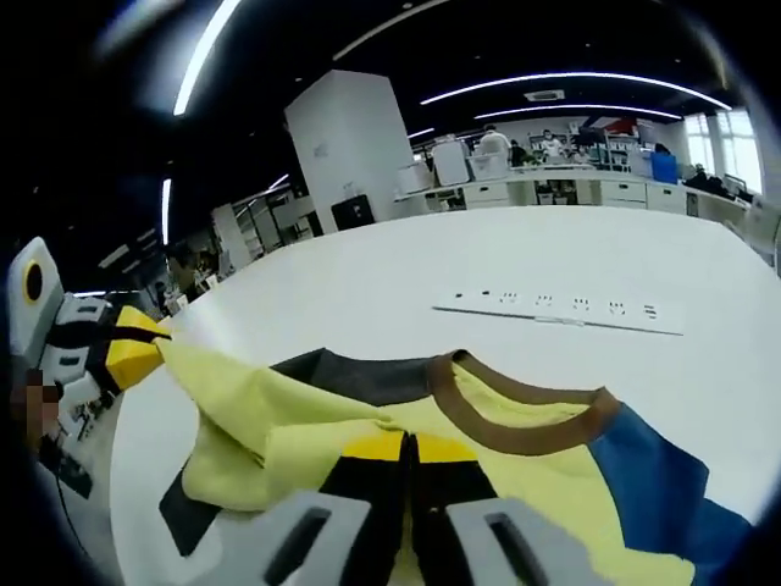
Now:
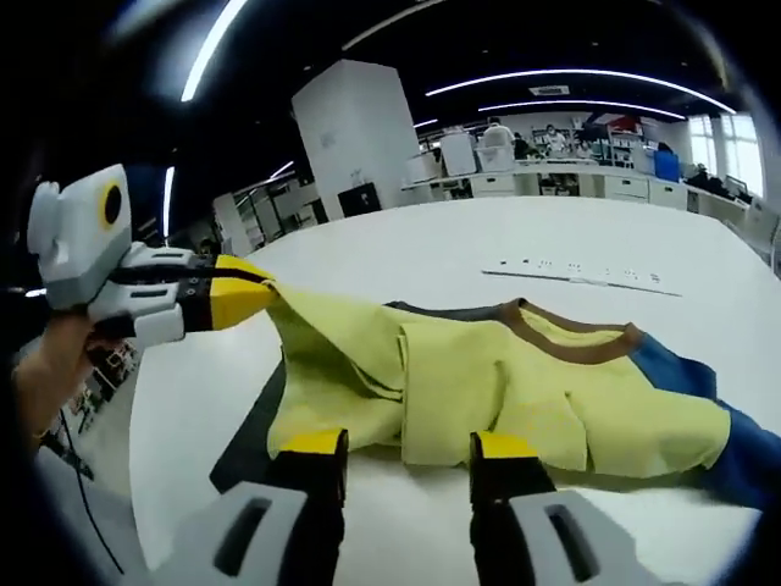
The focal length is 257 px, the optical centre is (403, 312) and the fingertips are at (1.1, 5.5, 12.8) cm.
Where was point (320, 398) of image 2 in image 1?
[221, 459]
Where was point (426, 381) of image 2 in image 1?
[288, 480]
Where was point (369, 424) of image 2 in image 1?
[258, 491]
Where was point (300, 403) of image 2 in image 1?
[206, 456]
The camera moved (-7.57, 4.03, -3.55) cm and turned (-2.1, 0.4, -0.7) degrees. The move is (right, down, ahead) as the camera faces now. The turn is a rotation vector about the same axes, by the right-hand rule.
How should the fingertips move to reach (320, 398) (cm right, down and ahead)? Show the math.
In image 1: (221, 459)
Lens distortion: too large to triangulate
Estimated depth ≈ 16.8 cm
Right of the camera ≈ -5.8 cm
Down from the camera ≈ 6.1 cm
From the fingertips = (right, down, depth) − fingertips = (-5.8, 6.1, 16.8) − (1.1, 5.5, 12.8) = (-6.9, 0.6, 4.0) cm
Between the fingers? no
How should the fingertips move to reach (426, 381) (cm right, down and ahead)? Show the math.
In image 1: (288, 480)
Lens distortion: too large to triangulate
Estimated depth ≈ 13.4 cm
Right of the camera = (x − centre x) × depth / focal length = (426 − 403) × 13.4 / 257 = 1.2 cm
Down from the camera = (y − centre y) × depth / focal length = (381 − 312) × 13.4 / 257 = 3.6 cm
From the fingertips = (right, down, depth) − fingertips = (1.2, 3.6, 13.4) − (1.1, 5.5, 12.8) = (0.1, -1.9, 0.6) cm
Between the fingers? no
